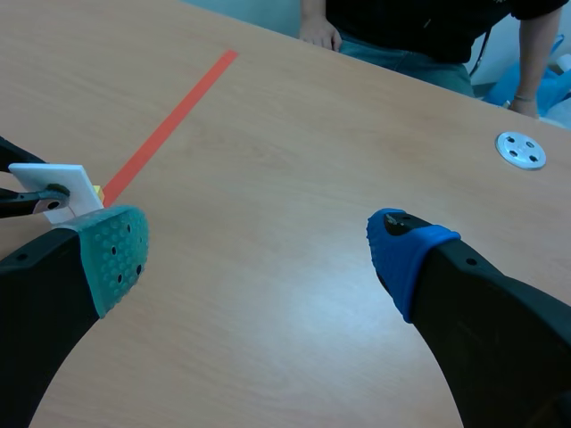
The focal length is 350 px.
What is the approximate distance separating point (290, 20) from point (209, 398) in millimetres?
1058

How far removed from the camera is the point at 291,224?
392mm

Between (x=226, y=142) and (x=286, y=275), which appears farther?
(x=226, y=142)

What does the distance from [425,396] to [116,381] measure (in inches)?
10.51

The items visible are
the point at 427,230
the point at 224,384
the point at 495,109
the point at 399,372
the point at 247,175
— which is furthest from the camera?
the point at 495,109

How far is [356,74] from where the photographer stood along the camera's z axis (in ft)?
1.879

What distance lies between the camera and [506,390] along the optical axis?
2.74 inches

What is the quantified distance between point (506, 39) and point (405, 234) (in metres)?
1.950

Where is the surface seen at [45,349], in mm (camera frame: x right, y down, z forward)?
(-63, 35, 88)

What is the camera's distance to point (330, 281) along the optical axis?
1.184 feet

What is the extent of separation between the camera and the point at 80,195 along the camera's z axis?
307mm

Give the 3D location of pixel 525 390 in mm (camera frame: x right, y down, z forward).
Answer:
(44, 34, 65)

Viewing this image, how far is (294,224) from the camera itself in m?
0.393

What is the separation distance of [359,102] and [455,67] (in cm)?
50.2

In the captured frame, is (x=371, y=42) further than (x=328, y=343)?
Yes

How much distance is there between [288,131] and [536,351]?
0.436m

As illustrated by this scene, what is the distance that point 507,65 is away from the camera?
171.1 cm

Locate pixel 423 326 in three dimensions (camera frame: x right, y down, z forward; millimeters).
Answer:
(38, 33, 100)

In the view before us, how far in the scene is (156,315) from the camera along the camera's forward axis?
31.7 centimetres

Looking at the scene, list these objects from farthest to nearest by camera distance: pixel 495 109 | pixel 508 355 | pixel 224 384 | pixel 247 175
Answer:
pixel 495 109
pixel 247 175
pixel 224 384
pixel 508 355

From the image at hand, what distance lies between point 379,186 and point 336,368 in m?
0.227

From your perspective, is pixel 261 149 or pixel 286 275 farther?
pixel 261 149

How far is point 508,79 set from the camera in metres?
1.613
